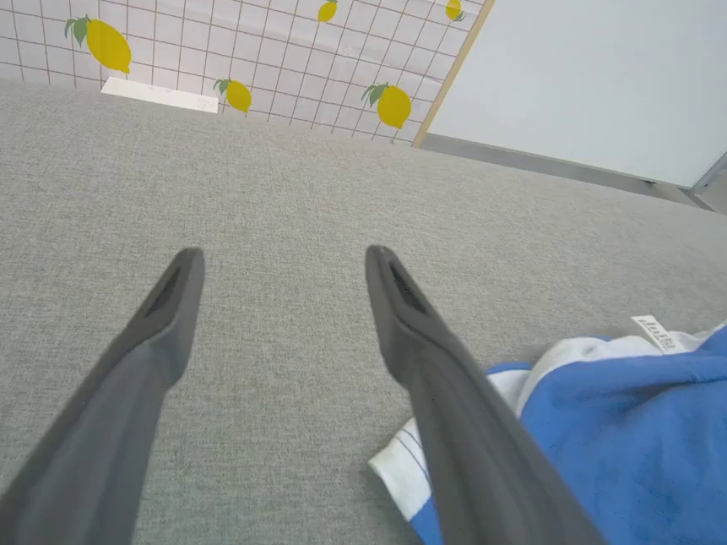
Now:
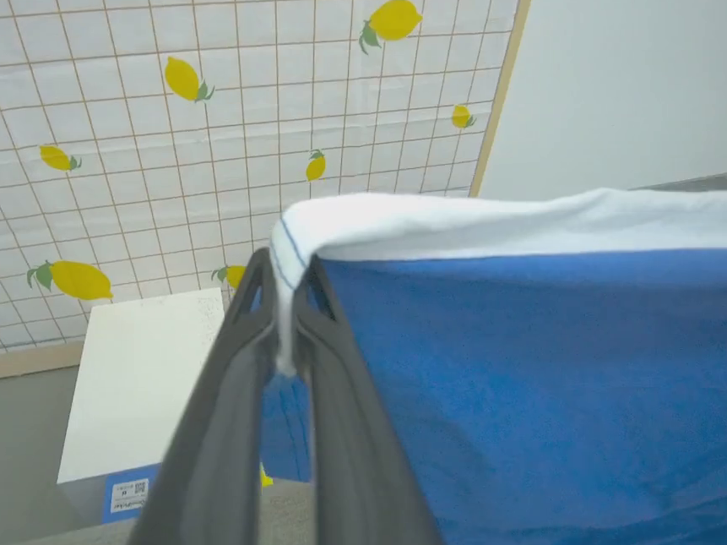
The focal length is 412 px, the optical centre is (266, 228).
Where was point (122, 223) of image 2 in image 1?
[158, 2]
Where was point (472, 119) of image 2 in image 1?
[461, 15]
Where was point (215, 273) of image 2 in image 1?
[218, 83]
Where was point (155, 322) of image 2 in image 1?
[159, 102]
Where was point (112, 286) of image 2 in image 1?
[132, 62]
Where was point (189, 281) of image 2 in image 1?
[195, 83]
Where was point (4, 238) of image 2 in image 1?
out of view
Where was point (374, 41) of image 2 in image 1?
out of view
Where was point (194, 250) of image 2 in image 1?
[207, 53]
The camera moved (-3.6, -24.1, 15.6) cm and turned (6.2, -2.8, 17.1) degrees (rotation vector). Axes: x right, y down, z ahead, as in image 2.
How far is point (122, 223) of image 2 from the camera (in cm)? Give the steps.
Match in image 1: (158, 2)
Lens distortion: small
Corrected for the turn = (158, 2) rotated by (-6.2, 2.8, -17.1) degrees = (132, 95)
Parallax in y = 95 − 223 = -128 px
Pixels from centre = 95 − 228 = -133 px
Depth = (focal length × move down − pixels from centre × move ahead) ÷ parallax = (412 × (-24.1) − (-133) × 15.6) ÷ (-128) = (-9929.2 − (-2074.8)) ÷ (-128) = -7854.4 ÷ (-128) = 61.4 cm
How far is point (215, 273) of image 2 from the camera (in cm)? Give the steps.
Match in image 1: (218, 83)
Lens distortion: small
Corrected for the turn = (218, 83) rotated by (-6.2, 2.8, -17.1) degrees = (207, 148)
Parallax in y = 148 − 273 = -125 px
Pixels from centre = 148 − 228 = -80 px
Depth = (focal length × move down − pixels from centre × move ahead) ÷ parallax = (412 × (-24.1) − (-80) × 15.6) ÷ (-125) = (-9929.2 − (-1248)) ÷ (-125) = -8681.2 ÷ (-125) = 69.4 cm
